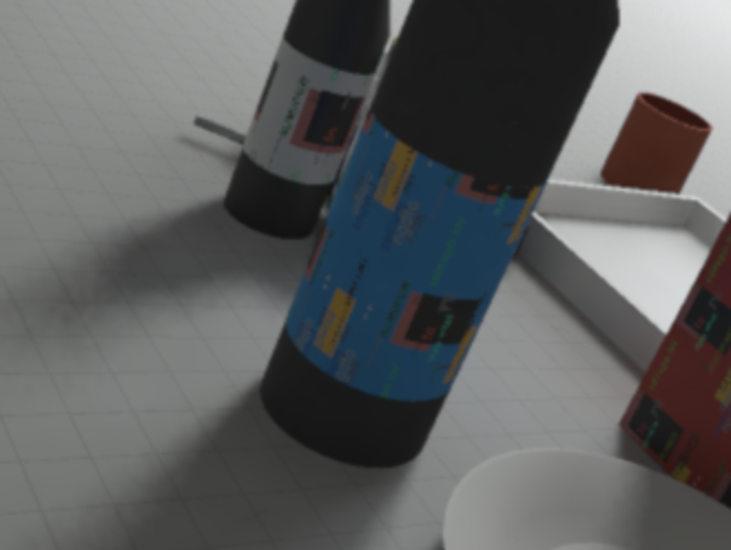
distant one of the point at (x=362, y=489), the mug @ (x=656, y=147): the mug @ (x=656, y=147)
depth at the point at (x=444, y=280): 21.3 inches
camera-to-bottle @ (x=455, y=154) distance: 20.3 inches
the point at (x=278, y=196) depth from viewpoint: 29.7 inches
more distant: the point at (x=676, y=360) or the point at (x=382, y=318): the point at (x=676, y=360)
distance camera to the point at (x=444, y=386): 23.0 inches
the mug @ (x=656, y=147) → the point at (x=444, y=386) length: 22.5 inches
